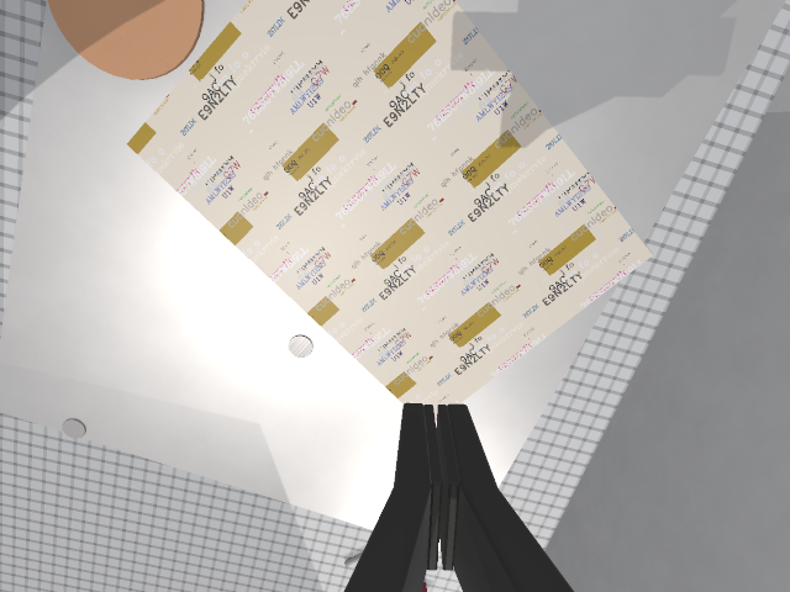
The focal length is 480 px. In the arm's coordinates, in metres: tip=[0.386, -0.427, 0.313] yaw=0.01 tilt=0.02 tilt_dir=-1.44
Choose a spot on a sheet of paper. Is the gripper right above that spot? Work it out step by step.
Sheet of paper: at (391, 186)
Going straight down, the gripper lands at: (410, 235)
Error right in the picture ≈ -0.014 m
Error up in the picture ≈ 0.032 m
Picture right, in the arm's axes = (cos(yaw), sin(yaw)) = (cos(0.01), sin(0.01)) = (1.000, 0.010)
Picture up, in the arm's axes = (-sin(yaw), cos(yaw)) = (-0.010, 1.000)
Move = error right × picture right + error up × picture up = -0.014 × (1.000, 0.010) + 0.032 × (-0.010, 1.000) = (-0.014, 0.032) m
New position = tip + move = (0.386, -0.427) + (-0.014, 0.032) = (0.372, -0.395) m
Length of the move = √((-0.014)² + 0.032²) = 0.035 m
Lined up (within 0.02 m)? 0.035 ≥ 0.02, so no
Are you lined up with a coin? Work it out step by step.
Coin: at (300, 345)
Going straight down, the gripper lands at: (410, 235)
Error right in the picture ≈ -0.080 m
Error up in the picture ≈ -0.086 m
Picture right, in the arm's axes = (cos(yaw), sin(yaw)) = (cos(0.01), sin(0.01)) = (1.000, 0.010)
Picture up, in the arm's axes = (-sin(yaw), cos(yaw)) = (-0.010, 1.000)
Move = error right × picture right + error up × picture up = -0.080 × (1.000, 0.010) + (-0.086) × (-0.010, 1.000) = (-0.079, -0.087) m
New position = tip + move = (0.386, -0.427) + (-0.079, -0.087) = (0.307, -0.514) m
Length of the move = √((-0.079)² + (-0.087)²) = 0.118 m
Lined up (within 0.02 m)? 0.118 ≥ 0.02, so no
